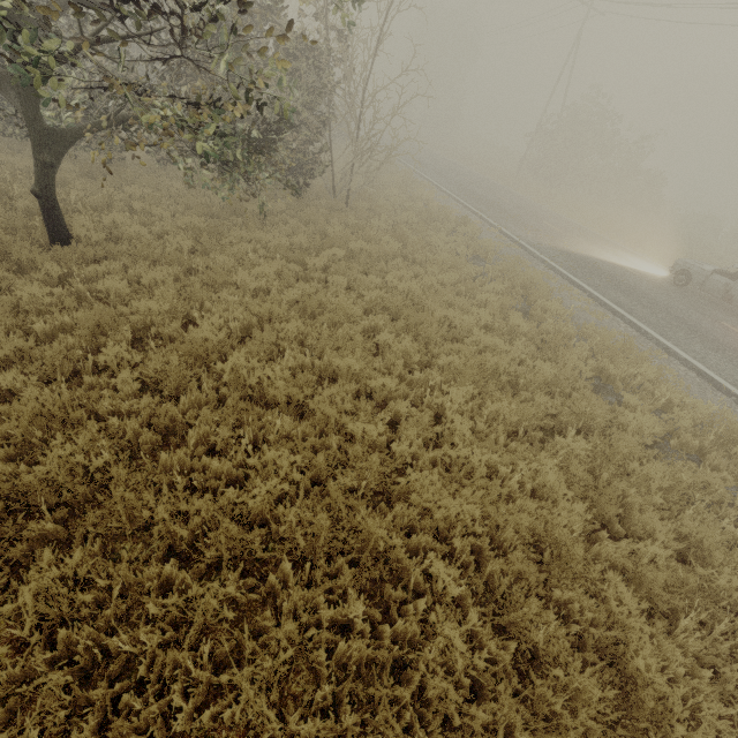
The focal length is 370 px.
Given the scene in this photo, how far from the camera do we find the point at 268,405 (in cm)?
564

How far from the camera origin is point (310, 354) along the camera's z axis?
6.75 meters

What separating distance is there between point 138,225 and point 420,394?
7687mm

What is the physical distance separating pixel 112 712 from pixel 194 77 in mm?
13826

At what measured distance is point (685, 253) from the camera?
1864cm

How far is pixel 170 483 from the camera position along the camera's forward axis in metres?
4.18

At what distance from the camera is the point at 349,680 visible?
2939 millimetres

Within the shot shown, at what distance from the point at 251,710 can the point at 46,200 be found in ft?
29.7

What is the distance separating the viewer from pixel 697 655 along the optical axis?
149 inches

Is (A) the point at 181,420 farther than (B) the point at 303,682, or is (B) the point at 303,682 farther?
(A) the point at 181,420

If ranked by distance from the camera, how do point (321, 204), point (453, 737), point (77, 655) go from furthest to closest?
point (321, 204) > point (453, 737) > point (77, 655)

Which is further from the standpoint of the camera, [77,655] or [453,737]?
[453,737]

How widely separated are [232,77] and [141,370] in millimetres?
10331

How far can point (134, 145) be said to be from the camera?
4844 millimetres

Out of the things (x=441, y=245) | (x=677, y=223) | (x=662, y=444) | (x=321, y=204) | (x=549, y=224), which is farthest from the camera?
(x=677, y=223)

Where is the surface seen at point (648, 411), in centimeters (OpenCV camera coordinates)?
(522, 79, 689)

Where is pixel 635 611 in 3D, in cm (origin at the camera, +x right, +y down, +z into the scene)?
(251, 228, 346)

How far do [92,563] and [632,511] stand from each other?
634cm

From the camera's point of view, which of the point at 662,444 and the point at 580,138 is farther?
the point at 580,138

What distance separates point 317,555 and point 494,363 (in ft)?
15.5

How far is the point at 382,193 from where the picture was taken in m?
17.0
